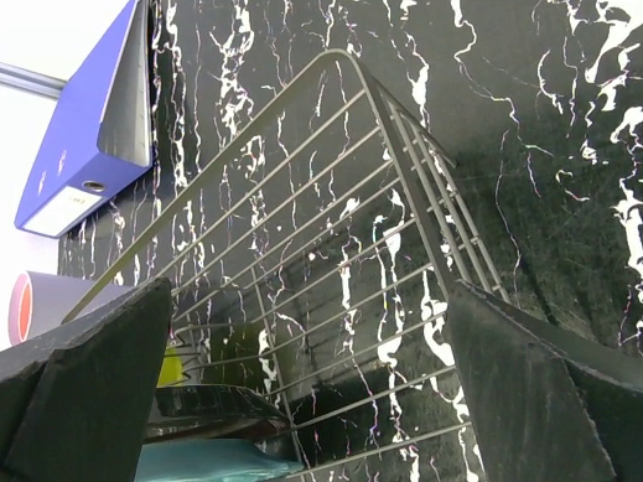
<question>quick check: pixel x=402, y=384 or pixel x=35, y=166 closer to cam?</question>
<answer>pixel x=402, y=384</answer>
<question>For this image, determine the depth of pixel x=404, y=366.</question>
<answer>about 32.8 cm</answer>
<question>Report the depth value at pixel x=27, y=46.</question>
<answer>about 77.1 cm</answer>
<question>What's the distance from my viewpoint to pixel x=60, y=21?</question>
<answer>about 72.3 cm</answer>
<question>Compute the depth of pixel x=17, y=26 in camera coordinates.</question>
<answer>about 72.6 cm</answer>
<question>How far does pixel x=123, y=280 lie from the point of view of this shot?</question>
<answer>about 63.2 cm</answer>
